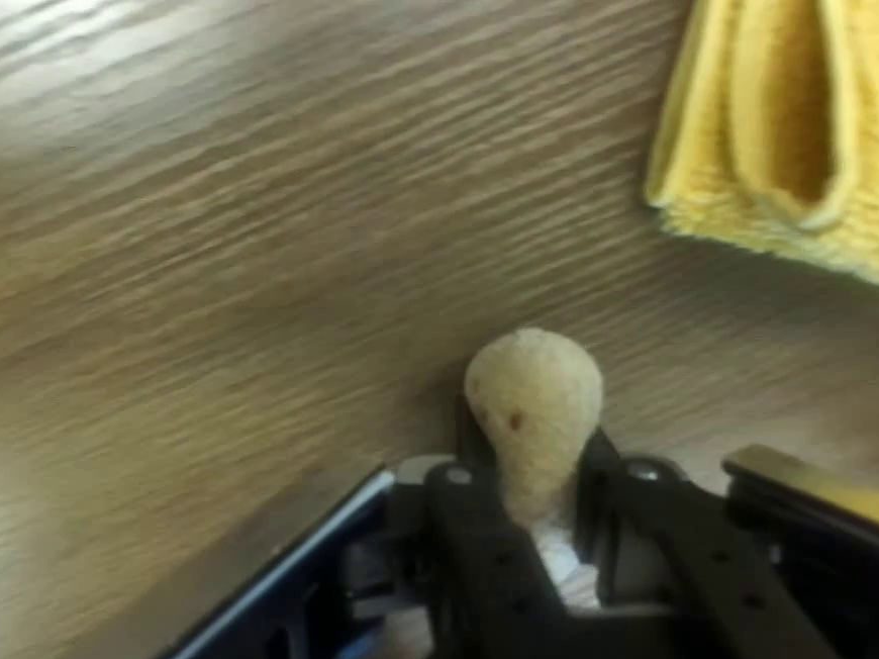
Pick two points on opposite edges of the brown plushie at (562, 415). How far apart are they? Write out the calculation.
Real size: about 2.5 cm
Endpoints: (489, 443), (603, 400)
Size in pixels = sqrt((603 - 489)^2 + (443 - 400)^2) = 122 px
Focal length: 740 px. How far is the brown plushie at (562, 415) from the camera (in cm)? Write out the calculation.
Depth = focal length * real size / size in pixels = 740 * 2.5 / 122 = 15.2 cm
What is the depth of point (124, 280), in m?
0.16
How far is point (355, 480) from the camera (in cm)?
12.5
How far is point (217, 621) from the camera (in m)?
0.09
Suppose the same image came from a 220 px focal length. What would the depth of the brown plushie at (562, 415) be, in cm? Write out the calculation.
Depth = focal length * real size / size in pixels = 220 * 2.5 / 122 = 4.5 cm
